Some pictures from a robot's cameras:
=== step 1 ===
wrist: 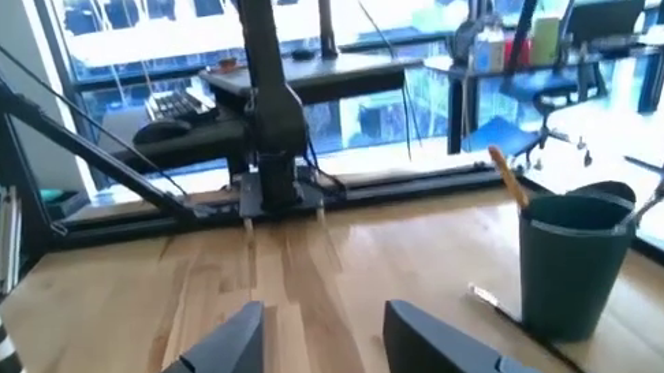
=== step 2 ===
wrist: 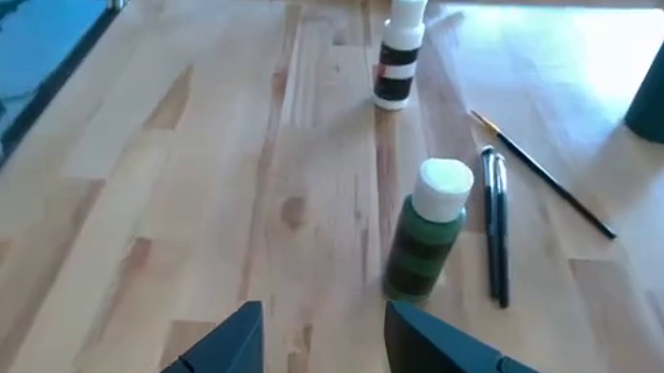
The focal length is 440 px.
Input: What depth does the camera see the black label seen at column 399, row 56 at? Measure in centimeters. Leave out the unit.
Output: 37.9
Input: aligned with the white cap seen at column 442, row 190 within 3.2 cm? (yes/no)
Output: no
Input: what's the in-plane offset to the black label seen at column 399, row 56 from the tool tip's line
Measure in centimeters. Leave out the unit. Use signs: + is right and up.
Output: [8.3, 7.0]
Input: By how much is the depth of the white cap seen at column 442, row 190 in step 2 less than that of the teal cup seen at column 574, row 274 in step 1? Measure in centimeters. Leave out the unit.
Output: 11.6
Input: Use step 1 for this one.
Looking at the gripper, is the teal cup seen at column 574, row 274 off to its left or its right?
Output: right
